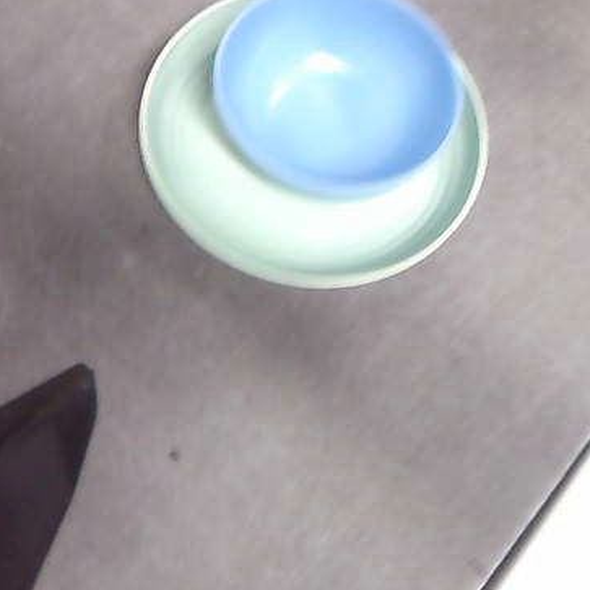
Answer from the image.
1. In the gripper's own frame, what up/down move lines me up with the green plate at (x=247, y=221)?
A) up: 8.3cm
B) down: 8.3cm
B
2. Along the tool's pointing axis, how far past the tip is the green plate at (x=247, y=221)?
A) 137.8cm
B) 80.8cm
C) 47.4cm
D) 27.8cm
D
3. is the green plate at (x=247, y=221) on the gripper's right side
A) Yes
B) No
B
